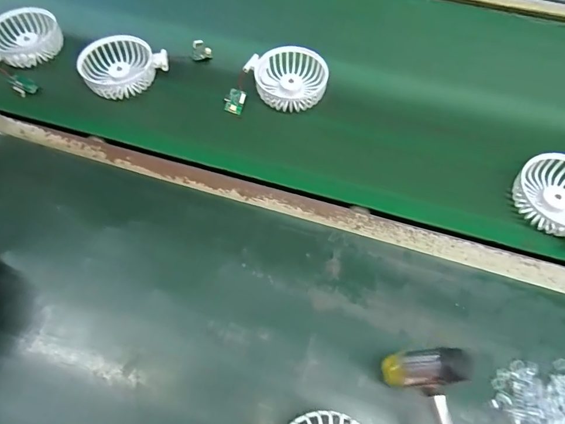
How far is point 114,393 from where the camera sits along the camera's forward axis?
1.108 ft

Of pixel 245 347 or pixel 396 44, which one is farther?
pixel 396 44

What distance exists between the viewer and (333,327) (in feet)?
1.19

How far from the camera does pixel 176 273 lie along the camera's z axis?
0.39 m

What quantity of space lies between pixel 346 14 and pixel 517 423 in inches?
21.46

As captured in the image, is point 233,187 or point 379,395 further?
point 233,187

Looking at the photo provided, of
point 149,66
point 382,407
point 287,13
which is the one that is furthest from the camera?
point 287,13

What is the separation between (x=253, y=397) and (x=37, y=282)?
0.24 metres

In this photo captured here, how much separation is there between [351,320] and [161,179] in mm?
239

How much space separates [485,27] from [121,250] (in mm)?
600

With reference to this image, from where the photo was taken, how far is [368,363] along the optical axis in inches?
13.79

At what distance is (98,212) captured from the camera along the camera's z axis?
0.41 meters

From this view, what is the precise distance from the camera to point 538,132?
54.5cm

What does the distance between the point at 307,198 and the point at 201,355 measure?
190mm

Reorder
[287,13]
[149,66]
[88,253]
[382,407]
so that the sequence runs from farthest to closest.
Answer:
[287,13] → [149,66] → [88,253] → [382,407]

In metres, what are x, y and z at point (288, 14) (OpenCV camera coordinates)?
(0.010, -0.294, 0.598)

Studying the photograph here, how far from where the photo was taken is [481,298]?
372 mm

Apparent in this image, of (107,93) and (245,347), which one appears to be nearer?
(245,347)

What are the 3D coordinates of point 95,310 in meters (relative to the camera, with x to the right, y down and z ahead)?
(-0.176, 0.092, 0.376)

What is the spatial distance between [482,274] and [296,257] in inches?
6.99

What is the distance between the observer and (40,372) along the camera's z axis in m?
0.34

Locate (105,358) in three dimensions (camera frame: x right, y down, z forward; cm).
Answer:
(-15.6, 12.9, 35.4)

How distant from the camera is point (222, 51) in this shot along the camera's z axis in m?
0.55
